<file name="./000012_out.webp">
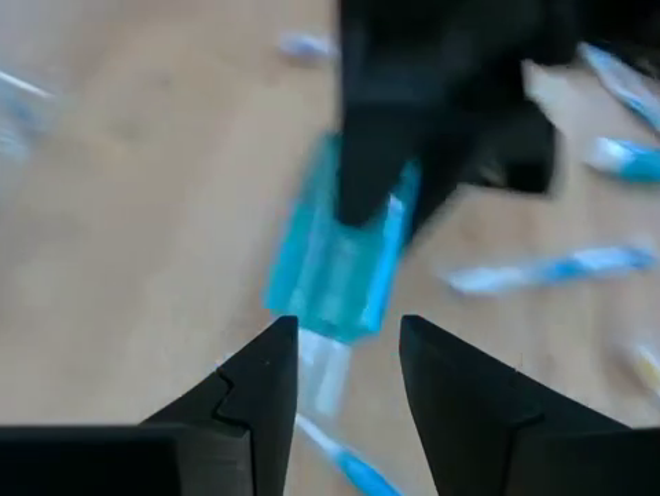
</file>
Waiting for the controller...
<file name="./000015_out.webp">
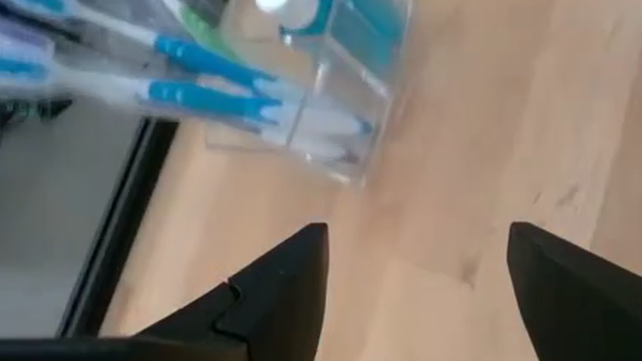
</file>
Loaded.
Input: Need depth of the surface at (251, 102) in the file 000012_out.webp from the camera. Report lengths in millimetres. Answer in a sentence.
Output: It's about 315 mm away.
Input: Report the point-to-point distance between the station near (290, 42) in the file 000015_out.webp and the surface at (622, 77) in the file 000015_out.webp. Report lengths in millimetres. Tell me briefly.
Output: approx 165 mm
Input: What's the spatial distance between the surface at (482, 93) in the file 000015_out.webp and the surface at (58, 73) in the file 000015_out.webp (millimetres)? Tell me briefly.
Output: 198 mm or so.
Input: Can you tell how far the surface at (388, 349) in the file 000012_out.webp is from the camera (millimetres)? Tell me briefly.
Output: Depth: 255 mm.
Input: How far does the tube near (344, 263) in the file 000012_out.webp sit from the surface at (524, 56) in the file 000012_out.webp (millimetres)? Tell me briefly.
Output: Straight line: 104 mm.
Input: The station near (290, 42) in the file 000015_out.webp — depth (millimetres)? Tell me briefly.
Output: 239 mm from the camera.
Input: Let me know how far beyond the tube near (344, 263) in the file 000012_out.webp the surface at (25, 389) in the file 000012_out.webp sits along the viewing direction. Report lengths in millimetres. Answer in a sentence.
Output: Depth difference is 64 mm.
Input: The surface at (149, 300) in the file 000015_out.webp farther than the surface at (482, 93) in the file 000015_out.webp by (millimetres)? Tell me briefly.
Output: By about 103 mm.
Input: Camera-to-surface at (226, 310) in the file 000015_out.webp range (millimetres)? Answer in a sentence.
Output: The surface at (226, 310) in the file 000015_out.webp sits about 68 mm away.
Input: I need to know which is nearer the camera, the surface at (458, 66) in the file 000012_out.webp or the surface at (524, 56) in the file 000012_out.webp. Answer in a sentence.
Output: The closer one is the surface at (458, 66) in the file 000012_out.webp.
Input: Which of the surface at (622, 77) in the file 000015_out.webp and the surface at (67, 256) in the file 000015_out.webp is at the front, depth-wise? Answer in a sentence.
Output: That's the surface at (622, 77) in the file 000015_out.webp.
